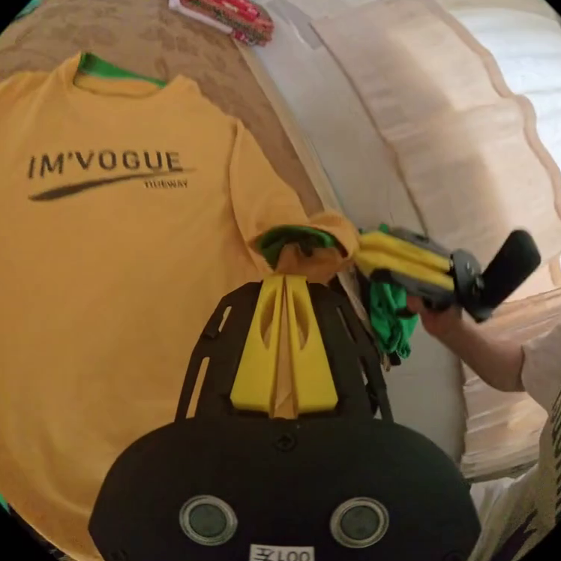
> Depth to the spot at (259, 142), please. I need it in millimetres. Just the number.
447
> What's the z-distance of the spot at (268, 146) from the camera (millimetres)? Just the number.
469
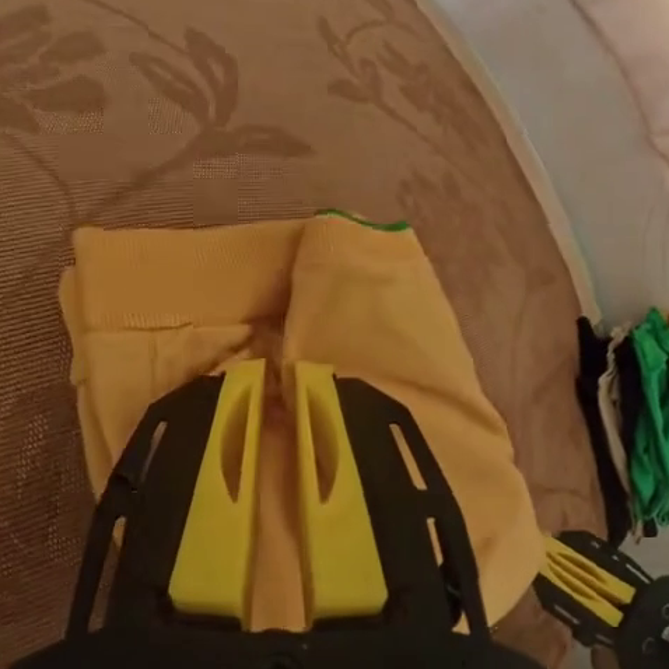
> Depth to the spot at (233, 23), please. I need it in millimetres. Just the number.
297
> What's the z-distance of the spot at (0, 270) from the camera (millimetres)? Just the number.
146
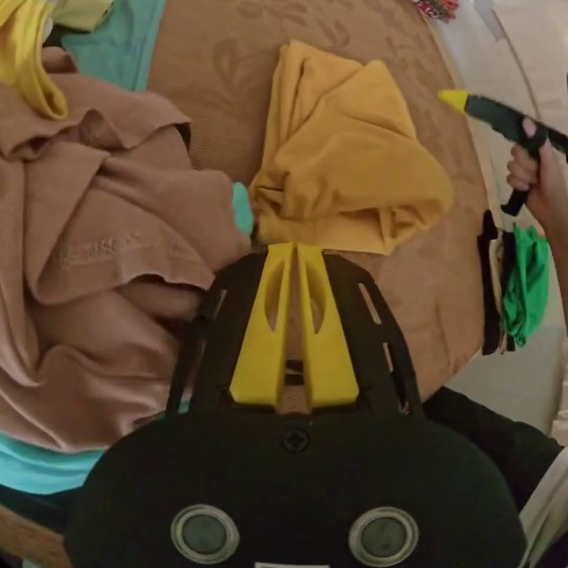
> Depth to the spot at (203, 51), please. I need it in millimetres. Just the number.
218
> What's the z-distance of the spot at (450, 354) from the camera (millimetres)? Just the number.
444
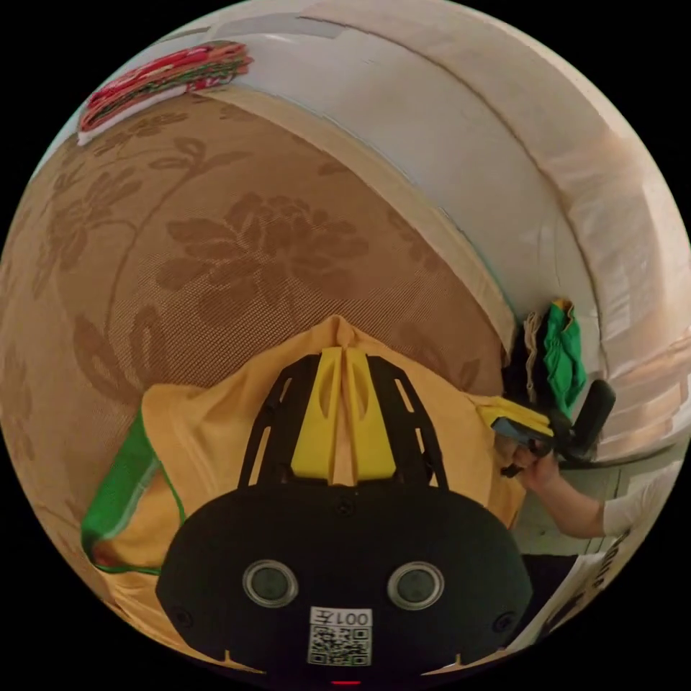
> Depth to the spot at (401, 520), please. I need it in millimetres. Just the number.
43
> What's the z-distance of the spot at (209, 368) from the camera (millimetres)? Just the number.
169
